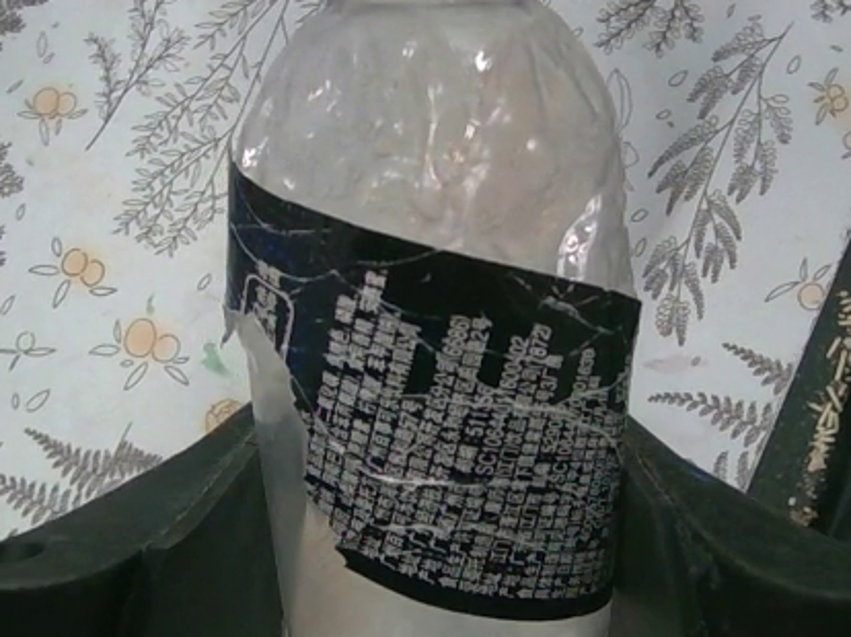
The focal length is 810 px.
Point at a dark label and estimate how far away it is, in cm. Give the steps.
Pixel: (459, 383)
Endpoints: (360, 573), (462, 258)
Apparent size = sqrt((462 - 360)^2 + (573 - 258)^2) = 331 px
Real size: about 3.9 cm
Distance = focal length * real size / apparent size = 810 * 3.9 / 331 = 9.5 cm
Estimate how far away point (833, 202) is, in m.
0.25
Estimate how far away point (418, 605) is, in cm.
9.4
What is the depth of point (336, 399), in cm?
9.1
